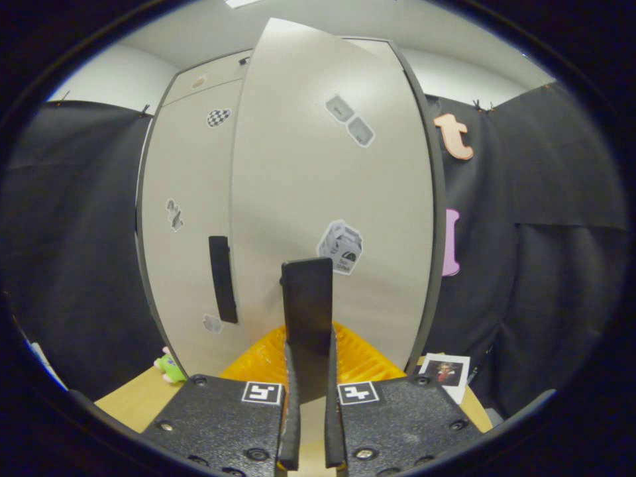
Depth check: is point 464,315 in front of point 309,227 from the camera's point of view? Nope
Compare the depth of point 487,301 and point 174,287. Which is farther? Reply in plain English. Of the two, point 487,301 and point 174,287, the farther is point 487,301.
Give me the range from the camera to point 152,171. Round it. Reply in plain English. In camera coordinates, point 152,171 has a depth of 0.13 m.
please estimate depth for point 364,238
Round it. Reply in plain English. The camera sees point 364,238 at a depth of 0.13 m.
